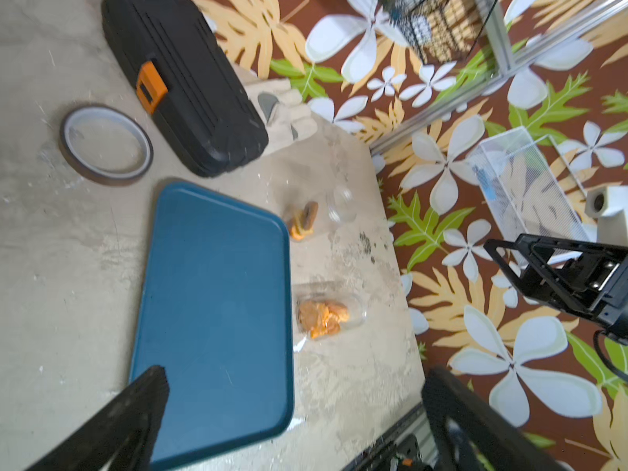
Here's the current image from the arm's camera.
> What's the depth to the spot at 60,105?
A) 0.28 m
B) 0.19 m
C) 0.10 m
D) 0.14 m
A
> Who is nearer to the camera, the spot at 337,449 or the spot at 86,266?
A) the spot at 337,449
B) the spot at 86,266
B
> Could you estimate how far the spot at 326,243 is from the camera?
A) 0.57 m
B) 1.15 m
A
> Based on this photo, what's the distance between the spot at 107,198 and the spot at 326,243?
A) 0.26 m
B) 0.39 m
B
> Work out how far the spot at 262,343 is from the camera's viewpoint.
A) 0.38 m
B) 0.65 m
A
> Say the depth of the spot at 271,46.
A) 0.53 m
B) 1.15 m
A
> what's the real distance the spot at 60,105 to the spot at 337,449
A) 0.59 m
B) 4.49 m
C) 2.28 m
D) 1.16 m
A
